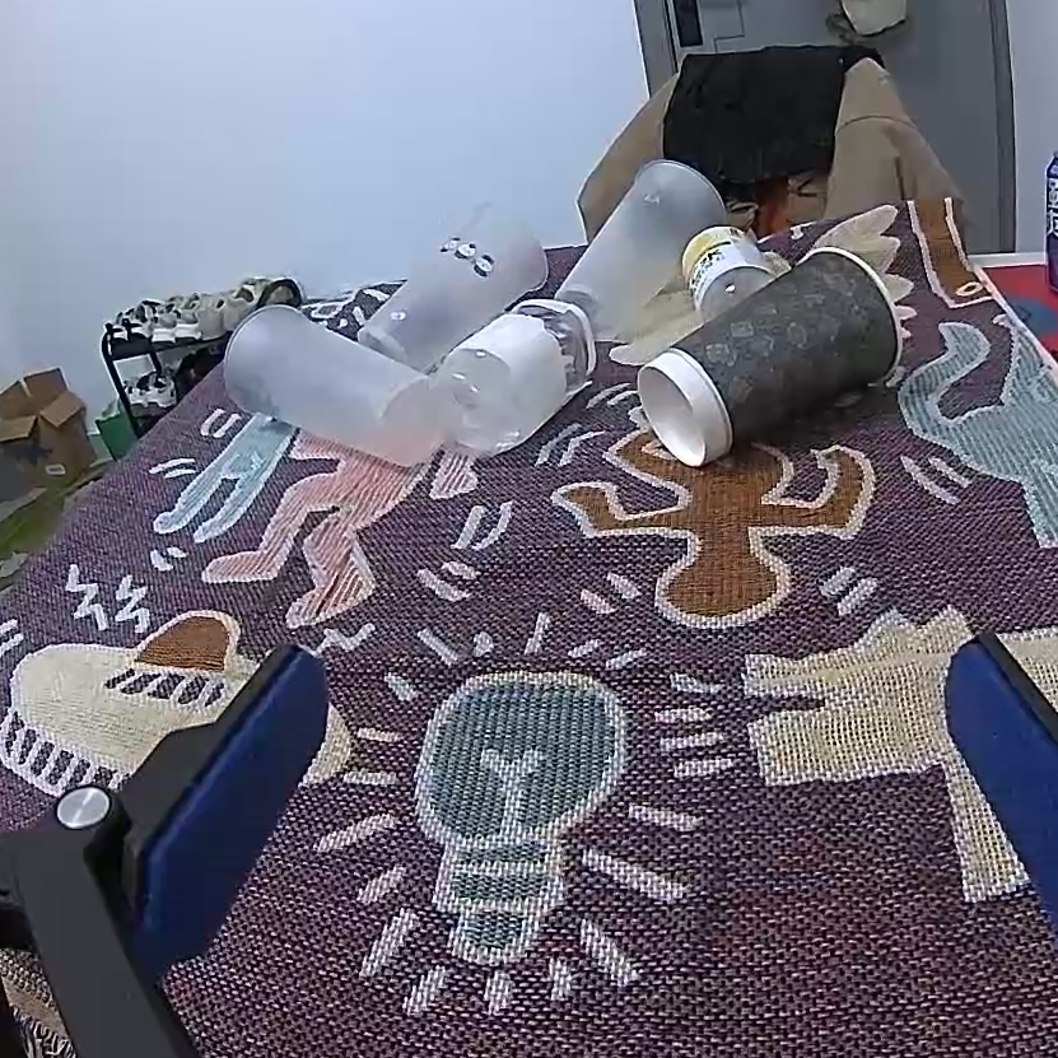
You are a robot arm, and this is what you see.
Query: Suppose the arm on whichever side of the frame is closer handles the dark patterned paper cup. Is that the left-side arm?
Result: No
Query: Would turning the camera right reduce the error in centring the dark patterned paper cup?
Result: Yes
